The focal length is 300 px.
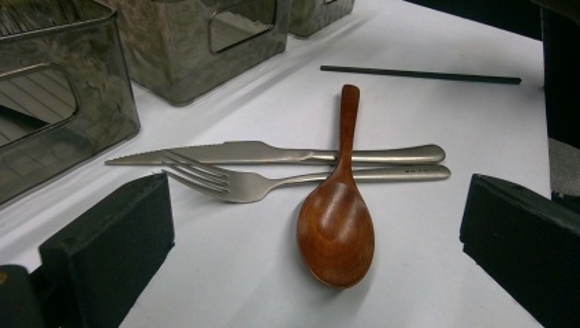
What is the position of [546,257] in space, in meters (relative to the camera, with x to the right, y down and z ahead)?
(0.053, 0.019, 0.061)

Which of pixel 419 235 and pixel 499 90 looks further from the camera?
pixel 499 90

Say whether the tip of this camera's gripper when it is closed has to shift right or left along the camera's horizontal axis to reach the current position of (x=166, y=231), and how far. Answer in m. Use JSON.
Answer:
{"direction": "left", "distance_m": 0.044}

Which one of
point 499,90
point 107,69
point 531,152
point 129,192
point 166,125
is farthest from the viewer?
point 499,90

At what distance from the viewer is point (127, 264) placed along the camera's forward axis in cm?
6.7

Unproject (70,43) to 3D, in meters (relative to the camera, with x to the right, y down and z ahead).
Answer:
(-0.105, -0.058, 0.141)

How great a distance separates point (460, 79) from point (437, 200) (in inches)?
7.66

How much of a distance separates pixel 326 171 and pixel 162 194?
0.445 ft

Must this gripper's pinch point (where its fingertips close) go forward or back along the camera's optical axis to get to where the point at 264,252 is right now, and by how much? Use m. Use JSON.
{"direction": "forward", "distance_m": 0.042}

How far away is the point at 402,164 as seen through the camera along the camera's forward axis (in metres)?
0.22

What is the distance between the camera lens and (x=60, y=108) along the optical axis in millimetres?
207

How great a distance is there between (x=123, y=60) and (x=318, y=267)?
6.10 inches

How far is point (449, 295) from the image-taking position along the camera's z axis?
0.15 meters

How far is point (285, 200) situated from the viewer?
0.593 feet

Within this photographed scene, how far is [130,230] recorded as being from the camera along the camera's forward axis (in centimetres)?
6.7

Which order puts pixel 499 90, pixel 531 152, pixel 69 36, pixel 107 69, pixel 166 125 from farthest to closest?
1. pixel 499 90
2. pixel 531 152
3. pixel 166 125
4. pixel 107 69
5. pixel 69 36

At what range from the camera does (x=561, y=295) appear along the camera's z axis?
0.06m

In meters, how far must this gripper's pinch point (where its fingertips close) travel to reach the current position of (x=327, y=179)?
0.07

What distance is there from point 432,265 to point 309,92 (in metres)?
0.17

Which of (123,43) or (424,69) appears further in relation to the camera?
(424,69)

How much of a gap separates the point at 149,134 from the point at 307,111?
0.398 feet

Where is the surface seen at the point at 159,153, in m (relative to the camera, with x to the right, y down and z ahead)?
(-0.084, -0.007, 0.191)

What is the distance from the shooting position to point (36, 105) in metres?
0.21

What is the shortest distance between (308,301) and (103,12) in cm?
18.4

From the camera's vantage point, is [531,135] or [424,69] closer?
[531,135]

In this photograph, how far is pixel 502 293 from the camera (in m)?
0.16

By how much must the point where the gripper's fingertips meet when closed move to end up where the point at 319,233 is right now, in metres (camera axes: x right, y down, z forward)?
(0.005, 0.026, 0.032)
